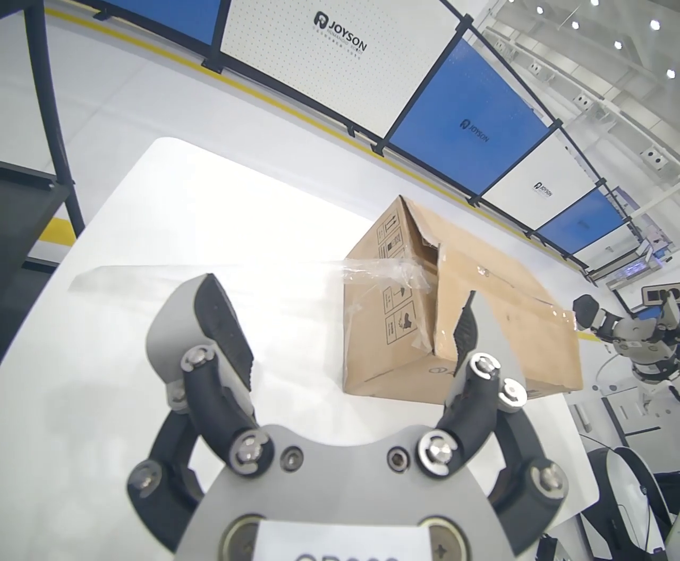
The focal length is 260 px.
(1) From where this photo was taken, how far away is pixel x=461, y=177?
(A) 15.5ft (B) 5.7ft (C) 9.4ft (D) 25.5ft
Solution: (C) 9.4ft
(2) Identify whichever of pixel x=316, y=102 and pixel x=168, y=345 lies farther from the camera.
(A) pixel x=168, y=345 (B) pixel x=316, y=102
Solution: (B) pixel x=316, y=102
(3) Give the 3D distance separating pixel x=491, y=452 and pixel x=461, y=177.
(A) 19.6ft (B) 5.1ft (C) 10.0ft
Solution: (C) 10.0ft
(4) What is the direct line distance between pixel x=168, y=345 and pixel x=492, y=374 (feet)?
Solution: 0.3ft.
